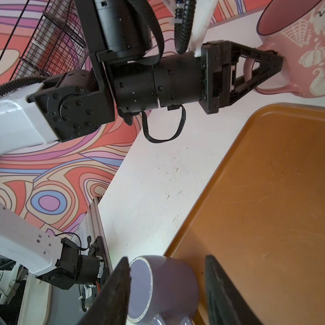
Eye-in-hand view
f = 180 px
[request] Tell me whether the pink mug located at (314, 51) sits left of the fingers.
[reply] no
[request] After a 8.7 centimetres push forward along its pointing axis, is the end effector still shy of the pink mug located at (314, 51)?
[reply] yes
